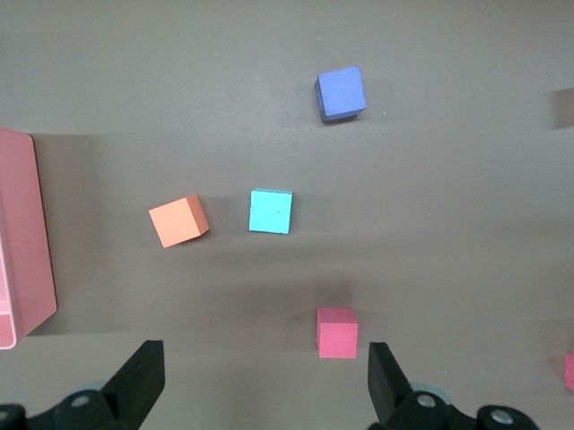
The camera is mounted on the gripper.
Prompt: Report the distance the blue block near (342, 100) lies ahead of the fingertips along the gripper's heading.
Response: 337 mm

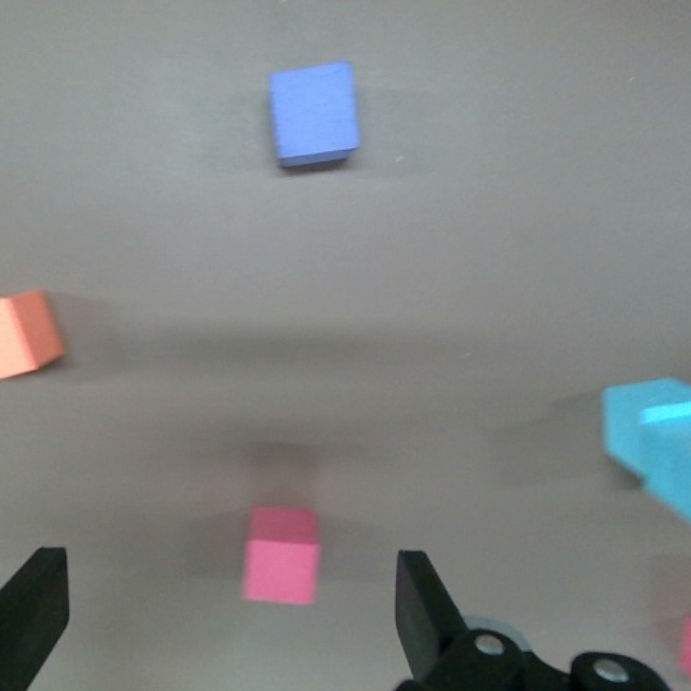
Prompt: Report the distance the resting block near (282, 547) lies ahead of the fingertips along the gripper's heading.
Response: 300 mm

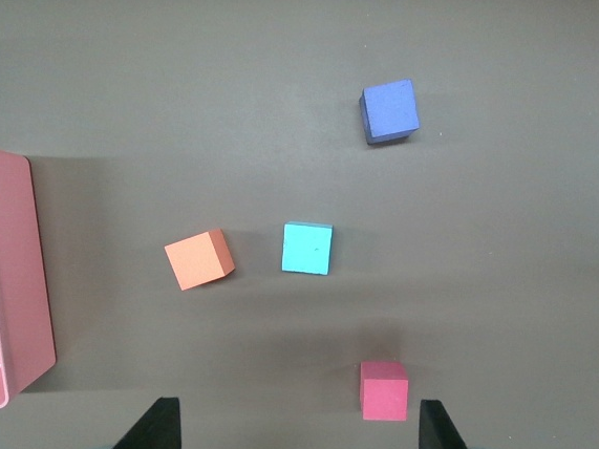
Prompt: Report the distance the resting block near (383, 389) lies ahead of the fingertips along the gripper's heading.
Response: 362 mm

